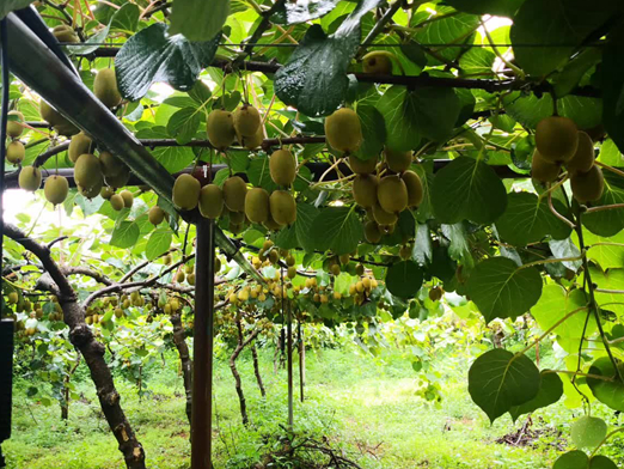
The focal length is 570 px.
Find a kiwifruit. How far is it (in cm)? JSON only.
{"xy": [557, 139], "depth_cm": 71.7}
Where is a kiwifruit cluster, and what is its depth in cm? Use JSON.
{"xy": [568, 156], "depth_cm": 72.2}
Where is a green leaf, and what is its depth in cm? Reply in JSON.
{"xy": [323, 64], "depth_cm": 63.8}
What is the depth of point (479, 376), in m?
0.92
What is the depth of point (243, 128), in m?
0.85
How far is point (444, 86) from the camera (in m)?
0.78
